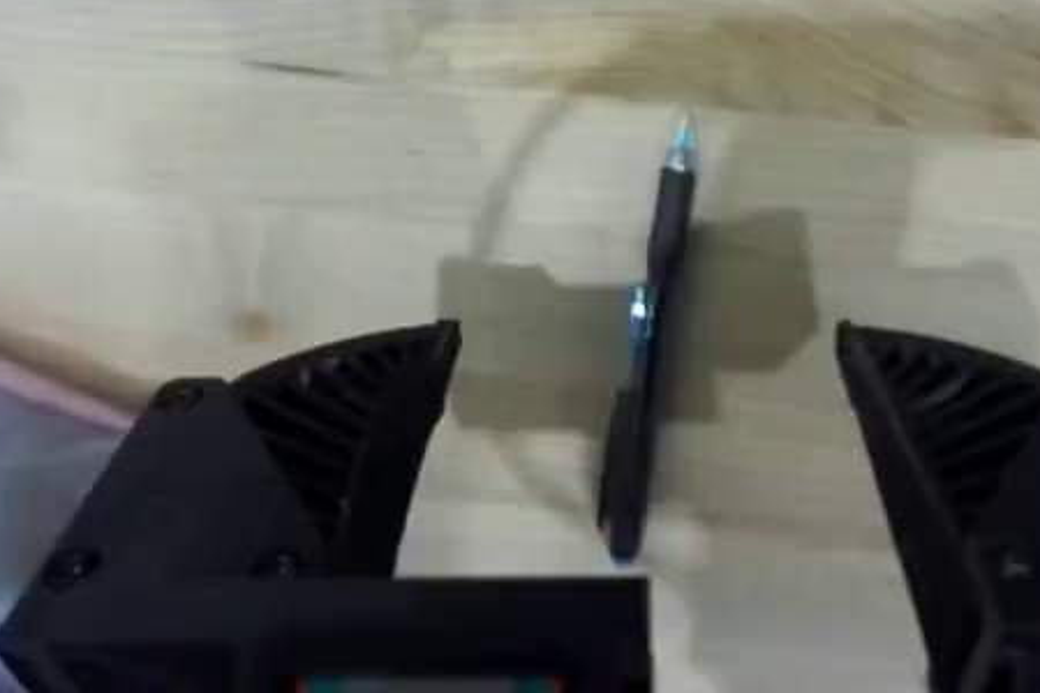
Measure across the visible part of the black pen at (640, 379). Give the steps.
Real span ≈ 14.0 cm
Opposite edges: (614, 556), (678, 127)
Span in pixels = √((678 − 614)² + (556 − 127)²) = 434 px
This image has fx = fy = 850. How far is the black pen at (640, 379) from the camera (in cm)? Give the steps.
Depth = focal length × real span ÷ span in pixels = 850 × 14.0 ÷ 434 = 27.4 cm
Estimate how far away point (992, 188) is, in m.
0.263
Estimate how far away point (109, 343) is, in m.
0.283
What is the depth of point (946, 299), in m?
0.268
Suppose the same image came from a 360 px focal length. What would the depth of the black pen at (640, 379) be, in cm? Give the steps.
Depth = focal length × real span ÷ span in pixels = 360 × 14.0 ÷ 434 = 11.6 cm
